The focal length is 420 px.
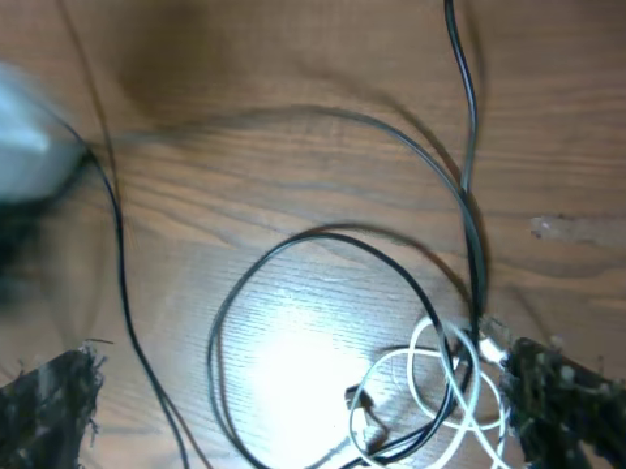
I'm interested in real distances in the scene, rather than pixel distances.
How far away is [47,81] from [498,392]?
431 millimetres

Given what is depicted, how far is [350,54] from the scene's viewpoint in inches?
11.29

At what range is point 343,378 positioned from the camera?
0.324m

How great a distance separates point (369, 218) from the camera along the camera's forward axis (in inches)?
11.83

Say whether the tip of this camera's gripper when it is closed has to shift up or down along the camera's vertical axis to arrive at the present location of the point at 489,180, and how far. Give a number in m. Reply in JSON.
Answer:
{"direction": "up", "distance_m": 0.069}

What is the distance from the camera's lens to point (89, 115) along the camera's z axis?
342mm

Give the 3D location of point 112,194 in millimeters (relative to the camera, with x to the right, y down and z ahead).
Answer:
(-170, -34, 348)

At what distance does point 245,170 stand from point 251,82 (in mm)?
63

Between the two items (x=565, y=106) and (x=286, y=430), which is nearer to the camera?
(x=565, y=106)

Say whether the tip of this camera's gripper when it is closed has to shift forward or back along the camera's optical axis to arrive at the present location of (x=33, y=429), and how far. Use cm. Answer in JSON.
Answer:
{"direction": "back", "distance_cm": 2.1}

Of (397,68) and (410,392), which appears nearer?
(397,68)

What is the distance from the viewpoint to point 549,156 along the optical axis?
269mm

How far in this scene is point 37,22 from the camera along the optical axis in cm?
34.0

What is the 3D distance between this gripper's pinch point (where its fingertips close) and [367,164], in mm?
221

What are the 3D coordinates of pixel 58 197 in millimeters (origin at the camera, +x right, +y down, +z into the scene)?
(-228, -33, 363)

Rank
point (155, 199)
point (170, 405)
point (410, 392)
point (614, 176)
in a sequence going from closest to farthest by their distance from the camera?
point (614, 176), point (410, 392), point (155, 199), point (170, 405)

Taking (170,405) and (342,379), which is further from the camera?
(170,405)

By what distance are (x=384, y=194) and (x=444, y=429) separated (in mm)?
175

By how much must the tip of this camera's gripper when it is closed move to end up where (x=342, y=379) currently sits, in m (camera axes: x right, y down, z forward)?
(0.028, 0.076, 0.229)

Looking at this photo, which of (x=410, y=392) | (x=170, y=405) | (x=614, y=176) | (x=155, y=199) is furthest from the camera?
(x=170, y=405)

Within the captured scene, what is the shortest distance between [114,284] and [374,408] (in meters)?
0.241

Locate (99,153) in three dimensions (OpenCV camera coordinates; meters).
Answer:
(-0.180, -0.069, 0.345)

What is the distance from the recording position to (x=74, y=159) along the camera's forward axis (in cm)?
35.2

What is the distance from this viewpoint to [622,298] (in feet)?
0.890

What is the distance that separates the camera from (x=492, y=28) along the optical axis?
26.5cm

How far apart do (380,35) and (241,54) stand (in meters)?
0.099

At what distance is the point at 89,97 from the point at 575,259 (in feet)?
1.246
